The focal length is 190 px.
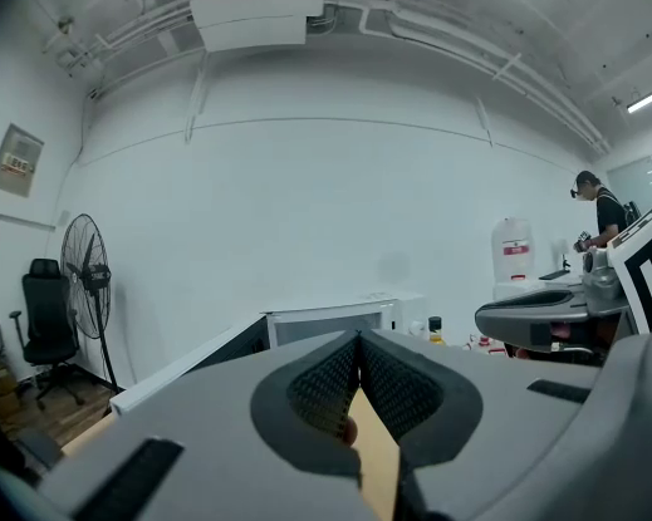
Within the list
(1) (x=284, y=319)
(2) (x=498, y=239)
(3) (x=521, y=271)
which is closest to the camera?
(1) (x=284, y=319)

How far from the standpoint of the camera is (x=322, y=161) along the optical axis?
113.9cm

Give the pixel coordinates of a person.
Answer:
(604, 214)

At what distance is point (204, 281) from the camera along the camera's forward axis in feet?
3.618

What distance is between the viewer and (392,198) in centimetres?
115.0

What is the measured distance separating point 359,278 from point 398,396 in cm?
107.3

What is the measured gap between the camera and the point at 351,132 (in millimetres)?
1150

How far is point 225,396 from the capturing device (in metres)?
0.058

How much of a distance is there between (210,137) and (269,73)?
2.500 feet

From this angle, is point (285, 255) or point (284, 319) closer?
point (284, 319)

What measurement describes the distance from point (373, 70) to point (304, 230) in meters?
1.600

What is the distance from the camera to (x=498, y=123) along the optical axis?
3.970ft

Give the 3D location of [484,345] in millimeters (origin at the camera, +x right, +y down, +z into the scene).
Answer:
(1000, 595, 945)

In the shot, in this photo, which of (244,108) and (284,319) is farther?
(244,108)

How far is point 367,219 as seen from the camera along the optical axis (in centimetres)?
114.2

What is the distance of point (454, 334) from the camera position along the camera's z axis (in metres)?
1.150

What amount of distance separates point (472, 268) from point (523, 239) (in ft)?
1.446

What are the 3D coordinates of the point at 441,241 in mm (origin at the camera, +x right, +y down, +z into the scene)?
(795, -119, 1157)
